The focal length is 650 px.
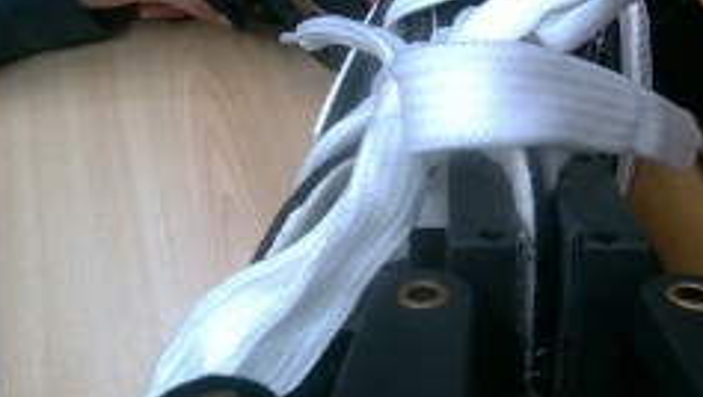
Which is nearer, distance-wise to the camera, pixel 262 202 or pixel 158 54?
pixel 262 202

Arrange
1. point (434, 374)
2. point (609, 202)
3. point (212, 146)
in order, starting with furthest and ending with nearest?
point (212, 146)
point (609, 202)
point (434, 374)

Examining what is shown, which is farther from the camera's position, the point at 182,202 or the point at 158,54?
the point at 158,54

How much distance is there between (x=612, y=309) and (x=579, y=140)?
1.14 inches

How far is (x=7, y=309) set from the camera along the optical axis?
363 millimetres

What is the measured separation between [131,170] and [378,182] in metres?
0.321

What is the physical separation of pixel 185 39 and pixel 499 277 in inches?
15.48

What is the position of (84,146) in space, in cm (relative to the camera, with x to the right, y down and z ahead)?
(-15.3, -3.1, 40.5)

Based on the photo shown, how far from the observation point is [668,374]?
0.061 metres

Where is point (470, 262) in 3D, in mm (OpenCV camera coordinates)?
(15, 8, 78)

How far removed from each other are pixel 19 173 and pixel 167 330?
0.454 feet

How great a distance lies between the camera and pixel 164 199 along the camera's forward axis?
0.380m

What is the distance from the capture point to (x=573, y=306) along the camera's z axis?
3.01 inches

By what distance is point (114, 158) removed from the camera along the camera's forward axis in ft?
1.304

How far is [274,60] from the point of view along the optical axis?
1.368 feet

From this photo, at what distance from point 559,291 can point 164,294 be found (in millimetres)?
300

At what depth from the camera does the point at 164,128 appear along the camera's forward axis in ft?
1.321

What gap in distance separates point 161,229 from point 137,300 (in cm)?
4.0

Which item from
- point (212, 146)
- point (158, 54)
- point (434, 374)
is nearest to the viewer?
point (434, 374)

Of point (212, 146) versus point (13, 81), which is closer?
point (212, 146)

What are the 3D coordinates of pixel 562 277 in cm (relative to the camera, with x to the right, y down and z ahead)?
(2.7, 1.0, 8.0)

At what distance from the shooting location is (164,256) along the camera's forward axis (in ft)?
1.195

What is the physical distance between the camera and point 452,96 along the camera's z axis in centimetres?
9.1
